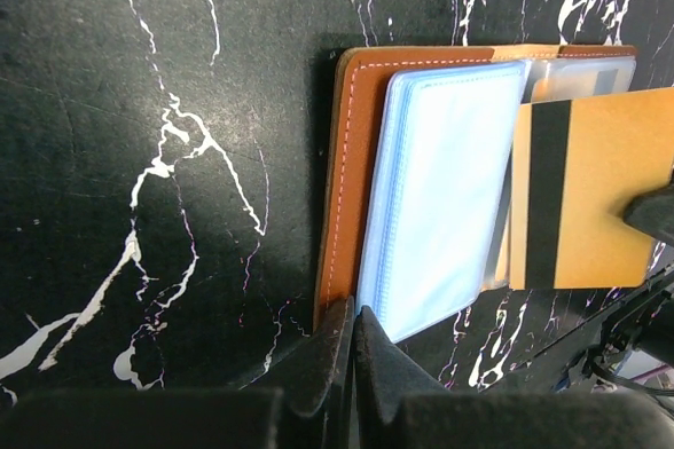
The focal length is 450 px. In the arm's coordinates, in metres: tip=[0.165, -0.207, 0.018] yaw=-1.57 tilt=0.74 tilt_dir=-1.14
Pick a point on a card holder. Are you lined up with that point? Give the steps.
Card holder: at (449, 117)
Spot straight below the gripper: (342, 303)
Gap right in the picture ≈ 0.029 m
Gap up in the picture ≈ 0.061 m
Picture right, in the arm's axes = (cos(yaw), sin(yaw)) = (cos(-1.57), sin(-1.57)) = (0.001, -1.000)
Picture up, in the arm's axes = (-sin(yaw), cos(yaw)) = (1.000, 0.001)
Move = gap right × picture right + gap up × picture up = 0.029 × (0.001, -1.000) + 0.061 × (1.000, 0.001) = (0.061, -0.029) m
New position = tip + move = (0.165, -0.207) + (0.061, -0.029) = (0.226, -0.236) m
Length of the move = √(0.061² + (-0.029)²) = 0.068 m
Lined up (within 0.02 m)? 0.068 ≥ 0.02, so no
